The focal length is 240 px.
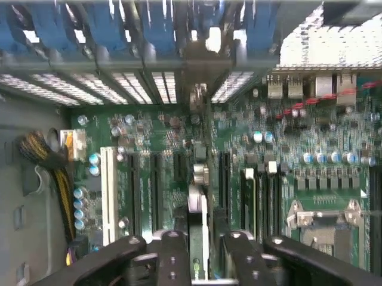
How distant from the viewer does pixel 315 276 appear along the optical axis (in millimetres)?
83

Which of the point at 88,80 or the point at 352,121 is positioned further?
the point at 352,121

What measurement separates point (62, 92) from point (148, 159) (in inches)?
3.52

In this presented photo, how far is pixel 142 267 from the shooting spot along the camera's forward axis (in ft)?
0.306

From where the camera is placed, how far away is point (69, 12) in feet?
0.295

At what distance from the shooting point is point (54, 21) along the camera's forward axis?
8.7 centimetres

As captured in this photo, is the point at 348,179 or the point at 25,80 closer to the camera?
the point at 25,80

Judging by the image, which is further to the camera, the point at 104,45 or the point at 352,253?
the point at 352,253

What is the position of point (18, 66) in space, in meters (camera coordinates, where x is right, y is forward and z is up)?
(-0.076, 0.103, 0.035)

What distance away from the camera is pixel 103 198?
0.200 m

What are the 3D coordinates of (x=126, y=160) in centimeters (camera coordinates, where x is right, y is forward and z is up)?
(-5.7, 21.0, -1.4)

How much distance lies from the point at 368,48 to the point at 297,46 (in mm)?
46

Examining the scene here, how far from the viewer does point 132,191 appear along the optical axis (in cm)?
21.1

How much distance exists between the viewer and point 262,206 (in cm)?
21.4

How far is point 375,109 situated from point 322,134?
2.27 inches

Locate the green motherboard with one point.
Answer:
(299, 149)

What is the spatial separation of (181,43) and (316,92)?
0.139 meters

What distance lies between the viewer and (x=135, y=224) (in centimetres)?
21.1
